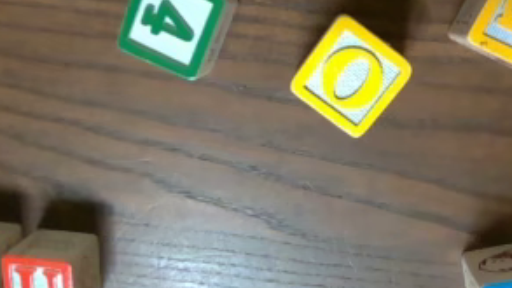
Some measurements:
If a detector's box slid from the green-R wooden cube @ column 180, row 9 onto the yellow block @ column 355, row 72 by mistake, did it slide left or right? Right.
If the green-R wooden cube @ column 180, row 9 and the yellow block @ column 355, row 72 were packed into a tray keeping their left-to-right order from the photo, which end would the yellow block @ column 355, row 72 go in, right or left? Right.
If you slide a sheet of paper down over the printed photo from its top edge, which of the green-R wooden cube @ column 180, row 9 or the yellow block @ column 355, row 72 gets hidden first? The green-R wooden cube.
